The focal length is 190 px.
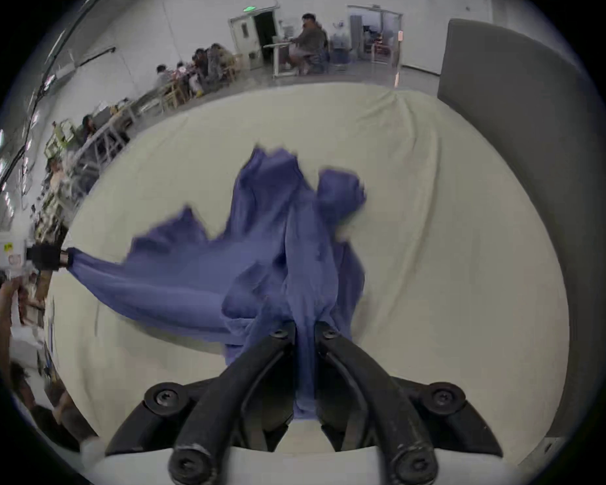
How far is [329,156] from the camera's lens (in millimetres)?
331

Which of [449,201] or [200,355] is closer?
[200,355]

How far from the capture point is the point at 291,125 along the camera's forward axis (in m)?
0.416

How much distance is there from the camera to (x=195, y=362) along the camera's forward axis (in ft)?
0.568

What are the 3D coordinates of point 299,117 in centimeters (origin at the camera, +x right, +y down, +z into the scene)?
(-1.1, -34.4, 44.0)

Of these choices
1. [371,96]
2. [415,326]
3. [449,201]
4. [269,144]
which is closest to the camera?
[415,326]

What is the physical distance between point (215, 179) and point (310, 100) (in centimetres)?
45.5

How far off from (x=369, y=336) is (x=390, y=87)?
100.0cm

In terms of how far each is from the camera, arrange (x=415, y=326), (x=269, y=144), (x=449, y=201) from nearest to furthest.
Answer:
(x=415, y=326)
(x=449, y=201)
(x=269, y=144)

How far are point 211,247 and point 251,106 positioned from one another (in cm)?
59.0

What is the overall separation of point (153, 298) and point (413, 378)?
1.102 ft

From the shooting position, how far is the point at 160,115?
3124mm

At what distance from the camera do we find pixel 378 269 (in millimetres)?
211

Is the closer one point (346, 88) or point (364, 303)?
point (364, 303)

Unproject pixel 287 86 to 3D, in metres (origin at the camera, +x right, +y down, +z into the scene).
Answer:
(-0.072, -0.726, 0.668)

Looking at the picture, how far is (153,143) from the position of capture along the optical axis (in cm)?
56.1

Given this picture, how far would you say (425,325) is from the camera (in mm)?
169

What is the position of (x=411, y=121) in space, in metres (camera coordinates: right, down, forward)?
(0.311, -0.348, 0.403)

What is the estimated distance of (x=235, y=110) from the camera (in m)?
0.552

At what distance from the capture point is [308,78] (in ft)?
8.112

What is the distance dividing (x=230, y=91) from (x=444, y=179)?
3.933 metres

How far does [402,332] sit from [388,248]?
10.5cm

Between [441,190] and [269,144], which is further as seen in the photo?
[269,144]
